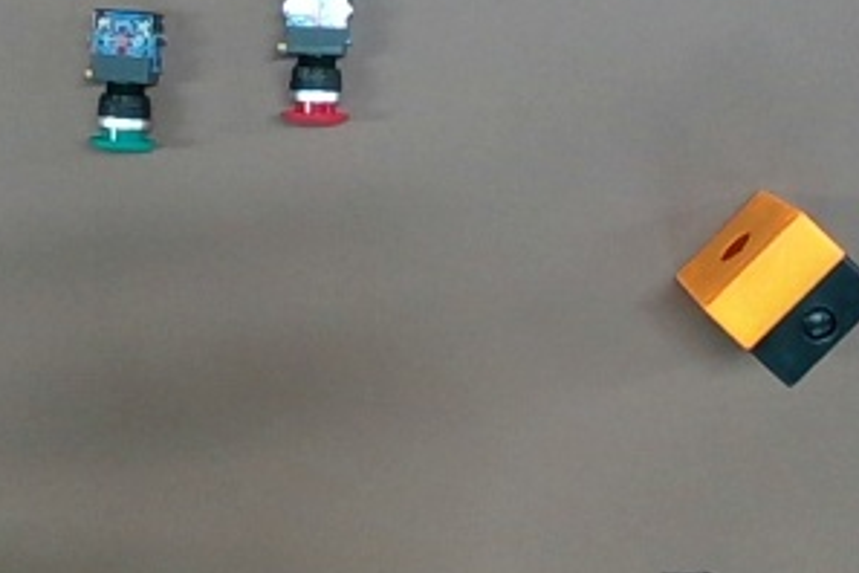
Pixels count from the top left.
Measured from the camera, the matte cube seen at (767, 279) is 58.1 cm away.
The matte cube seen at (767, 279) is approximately 8.8 cm in width.
